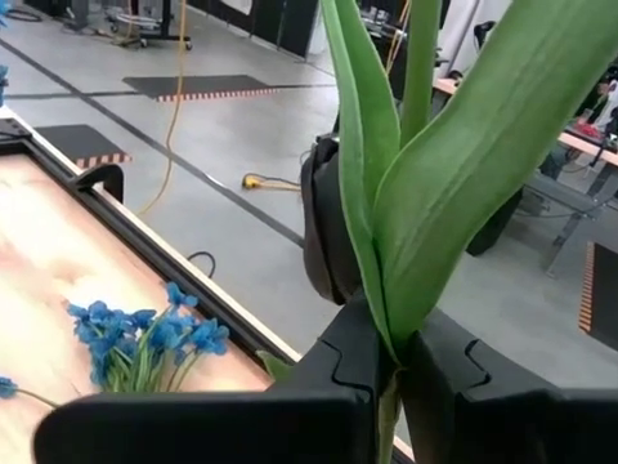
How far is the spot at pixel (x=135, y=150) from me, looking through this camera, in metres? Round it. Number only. 2.90
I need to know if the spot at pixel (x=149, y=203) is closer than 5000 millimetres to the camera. Yep.
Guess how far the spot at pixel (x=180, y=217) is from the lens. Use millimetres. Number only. 2360
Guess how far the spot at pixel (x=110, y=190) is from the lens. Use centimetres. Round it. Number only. 67
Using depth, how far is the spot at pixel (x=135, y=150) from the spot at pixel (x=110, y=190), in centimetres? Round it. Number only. 244
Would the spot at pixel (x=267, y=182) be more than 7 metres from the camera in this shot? Nope.
